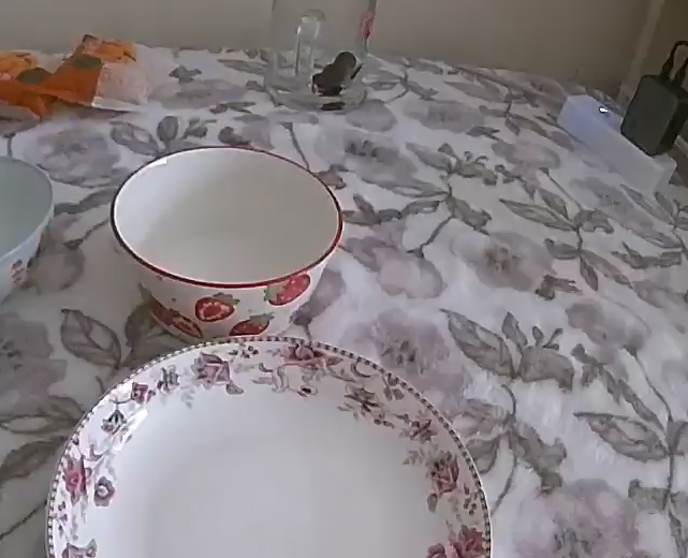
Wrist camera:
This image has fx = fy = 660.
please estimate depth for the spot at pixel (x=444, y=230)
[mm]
443
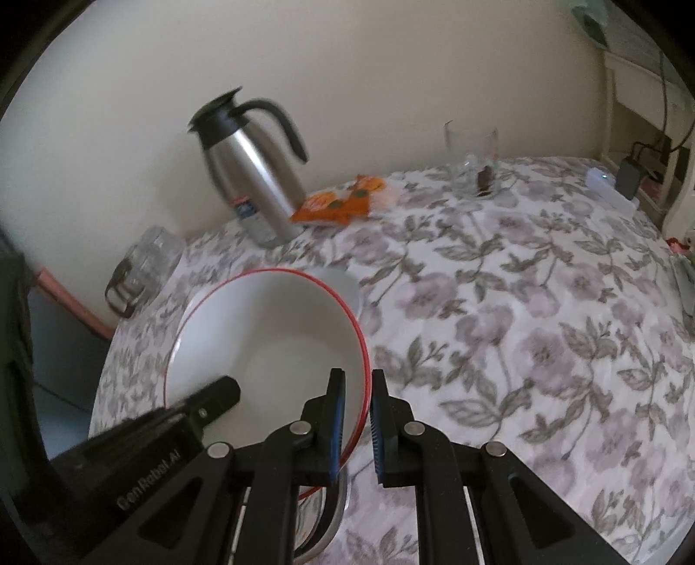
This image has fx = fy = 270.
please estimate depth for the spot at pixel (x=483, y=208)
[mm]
351
